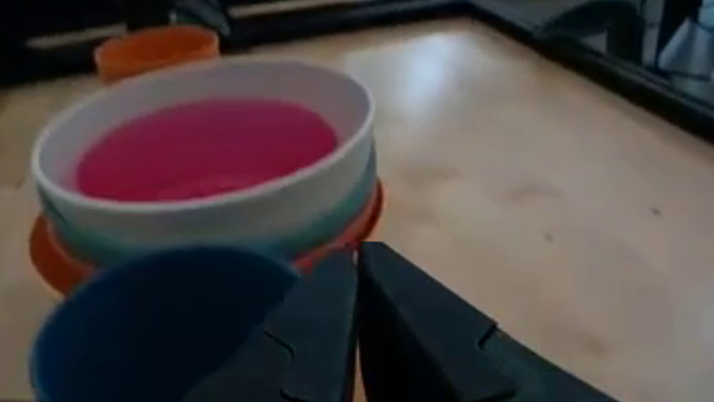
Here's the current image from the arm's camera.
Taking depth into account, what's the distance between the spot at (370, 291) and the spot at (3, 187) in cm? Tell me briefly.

They're about 46.3 centimeters apart.

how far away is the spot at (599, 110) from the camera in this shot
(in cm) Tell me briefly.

Depth: 54.4 centimeters.

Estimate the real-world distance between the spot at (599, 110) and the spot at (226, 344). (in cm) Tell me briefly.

It's about 41.3 centimeters.

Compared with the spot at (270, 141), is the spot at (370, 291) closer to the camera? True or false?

True.

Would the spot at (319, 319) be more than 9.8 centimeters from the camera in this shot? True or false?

False.

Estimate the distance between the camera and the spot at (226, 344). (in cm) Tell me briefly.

22.9 centimeters.

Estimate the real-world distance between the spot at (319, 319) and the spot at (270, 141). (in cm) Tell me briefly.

It comes to 27.9 centimeters.

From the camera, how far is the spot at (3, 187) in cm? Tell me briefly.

I'd estimate 46.6 centimeters.

